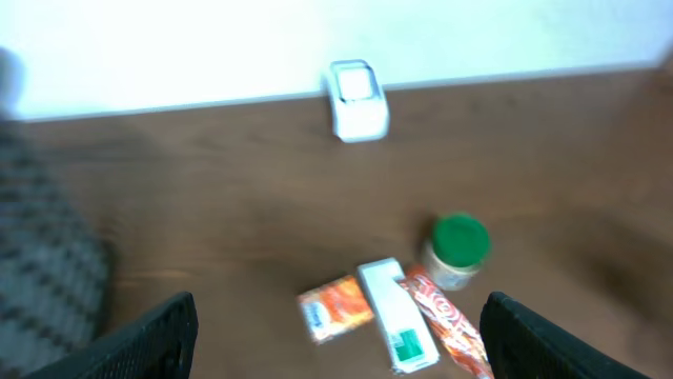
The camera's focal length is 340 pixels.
Query: in the photo, does the green cap at (x=461, y=241) have to go down or up to get to the red snack packet at (x=459, y=336)?
Result: down
Query: Looking at the gripper camera image, is the green cap at (x=461, y=241) narrower than 3 centimeters? Yes or no?
Result: no
Query: which way should the green cap at (x=461, y=241) move sideways to be horizontally centered in the image? one word please.
Result: left
